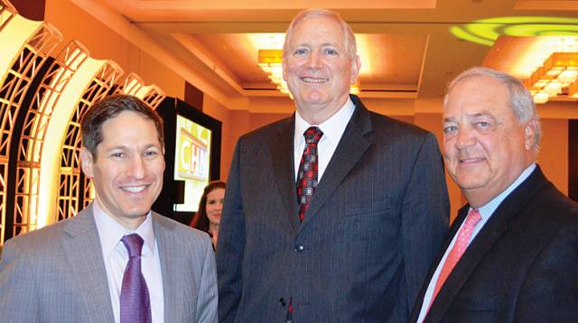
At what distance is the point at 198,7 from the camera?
291 inches

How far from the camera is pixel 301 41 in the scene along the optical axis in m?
2.16

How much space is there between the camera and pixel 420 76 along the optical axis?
1142cm

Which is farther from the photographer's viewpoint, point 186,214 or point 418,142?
point 186,214

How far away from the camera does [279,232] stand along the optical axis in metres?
2.06

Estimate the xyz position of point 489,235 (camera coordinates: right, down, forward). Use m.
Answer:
(0.54, 0.20, 1.71)

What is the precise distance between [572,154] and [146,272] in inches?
555

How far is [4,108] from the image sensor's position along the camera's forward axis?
4199mm

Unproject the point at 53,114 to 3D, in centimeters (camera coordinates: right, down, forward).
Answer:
(-181, -37, 486)

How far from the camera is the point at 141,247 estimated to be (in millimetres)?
1815

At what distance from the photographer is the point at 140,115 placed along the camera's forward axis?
5.84 feet

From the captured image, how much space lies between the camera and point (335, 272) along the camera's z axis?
1.96 meters

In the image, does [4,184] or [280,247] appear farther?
[4,184]

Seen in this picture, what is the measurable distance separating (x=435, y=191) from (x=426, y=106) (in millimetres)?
11974

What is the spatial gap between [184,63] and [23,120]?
5.47m

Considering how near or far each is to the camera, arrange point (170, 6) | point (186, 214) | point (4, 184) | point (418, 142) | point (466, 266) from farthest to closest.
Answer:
point (186, 214), point (170, 6), point (4, 184), point (418, 142), point (466, 266)

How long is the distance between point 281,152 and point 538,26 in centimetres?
677

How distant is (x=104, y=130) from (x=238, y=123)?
40.6 feet

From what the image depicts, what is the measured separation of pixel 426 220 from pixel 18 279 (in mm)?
1185

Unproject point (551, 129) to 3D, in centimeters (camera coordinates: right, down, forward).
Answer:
(591, -72, 1421)

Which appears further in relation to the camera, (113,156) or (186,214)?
(186,214)

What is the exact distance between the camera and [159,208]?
8.00 meters

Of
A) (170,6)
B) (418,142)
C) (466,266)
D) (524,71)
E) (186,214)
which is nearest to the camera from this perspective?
(466,266)
